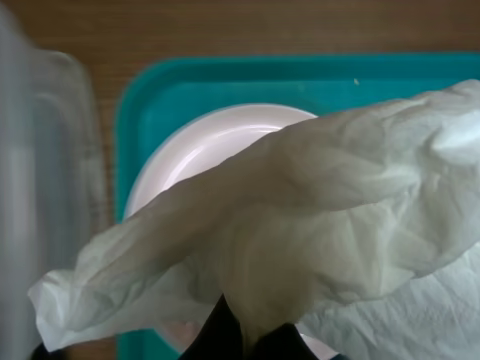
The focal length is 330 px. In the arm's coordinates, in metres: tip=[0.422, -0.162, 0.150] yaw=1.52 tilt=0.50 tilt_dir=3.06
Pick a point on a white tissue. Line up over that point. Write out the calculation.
White tissue: at (357, 199)
Spot straight below the gripper: (245, 234)
Error right in the picture ≈ 0.034 m
Error up in the picture ≈ 0.029 m
Picture right, in the arm's axes = (cos(yaw), sin(yaw)) = (cos(1.52), sin(1.52)) = (0.051, 0.999)
Picture up, in the arm's axes = (-sin(yaw), cos(yaw)) = (-0.999, 0.051)
Move = error right · picture right + error up · picture up = 0.034 · (0.051, 0.999) + 0.029 · (-0.999, 0.051) = (-0.027, 0.035) m
Goal = tip + move = (0.422, -0.162) + (-0.027, 0.035) = (0.395, -0.127) m
Length of the move = √((-0.027)² + 0.035²) = 0.044 m
Already lined up (within 0.02 m)? 0.044 ≥ 0.02, so no
